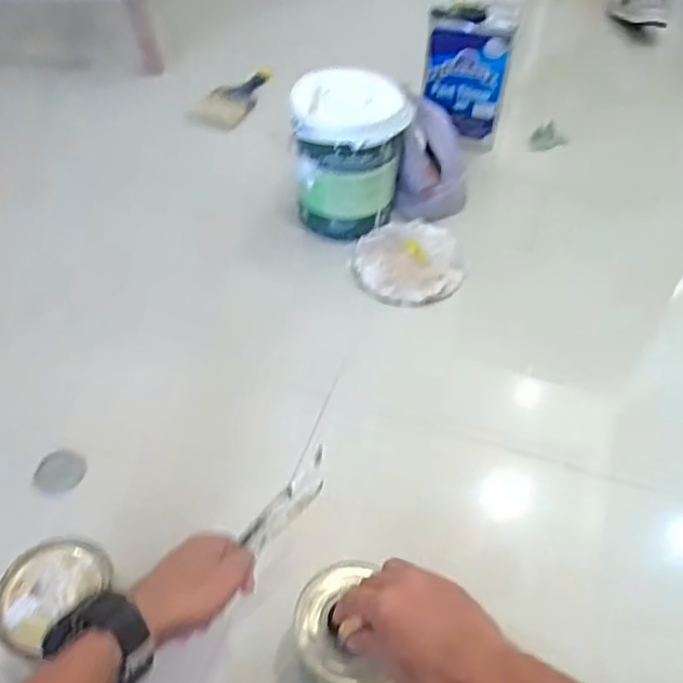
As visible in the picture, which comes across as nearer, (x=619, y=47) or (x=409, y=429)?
(x=409, y=429)

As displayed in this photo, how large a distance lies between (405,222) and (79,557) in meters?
0.735

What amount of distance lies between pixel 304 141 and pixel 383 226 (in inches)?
8.17

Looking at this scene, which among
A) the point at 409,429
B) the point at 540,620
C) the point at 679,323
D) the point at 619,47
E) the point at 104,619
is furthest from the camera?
the point at 679,323

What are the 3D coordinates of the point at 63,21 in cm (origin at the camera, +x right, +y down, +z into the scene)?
(-61.4, -70.7, 142.5)

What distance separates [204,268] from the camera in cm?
140.8

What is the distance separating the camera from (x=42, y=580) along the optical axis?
585 mm

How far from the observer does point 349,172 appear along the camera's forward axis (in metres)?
0.966

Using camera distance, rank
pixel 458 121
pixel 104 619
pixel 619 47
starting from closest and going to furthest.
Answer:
1. pixel 104 619
2. pixel 458 121
3. pixel 619 47

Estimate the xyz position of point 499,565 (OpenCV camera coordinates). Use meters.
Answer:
(0.185, 0.262, 0.756)

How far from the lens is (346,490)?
782mm

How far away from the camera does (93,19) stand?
145.5 centimetres

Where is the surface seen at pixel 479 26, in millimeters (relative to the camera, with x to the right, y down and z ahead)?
(240, -548, 1124)

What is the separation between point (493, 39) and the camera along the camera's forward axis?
3.690 feet

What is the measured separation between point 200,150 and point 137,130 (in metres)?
0.455

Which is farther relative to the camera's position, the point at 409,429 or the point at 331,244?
the point at 331,244

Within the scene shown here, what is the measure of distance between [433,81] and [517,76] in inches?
58.13

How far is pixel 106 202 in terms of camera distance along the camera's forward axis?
1.710 metres

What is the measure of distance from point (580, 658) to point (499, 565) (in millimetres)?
125

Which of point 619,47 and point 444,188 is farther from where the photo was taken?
point 619,47

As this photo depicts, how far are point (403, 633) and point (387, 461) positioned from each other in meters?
0.361

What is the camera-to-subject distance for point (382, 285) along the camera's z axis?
3.309 feet

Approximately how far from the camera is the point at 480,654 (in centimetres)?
42.9
